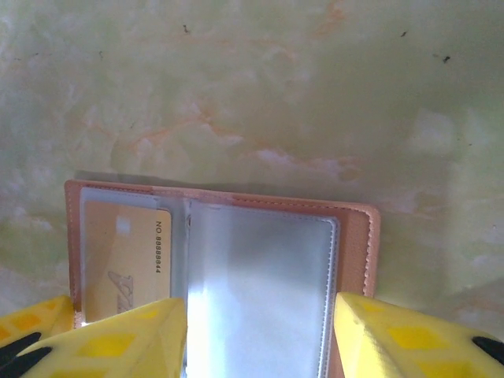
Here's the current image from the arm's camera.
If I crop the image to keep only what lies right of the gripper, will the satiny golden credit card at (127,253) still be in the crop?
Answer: no
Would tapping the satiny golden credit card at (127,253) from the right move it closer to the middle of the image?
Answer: no
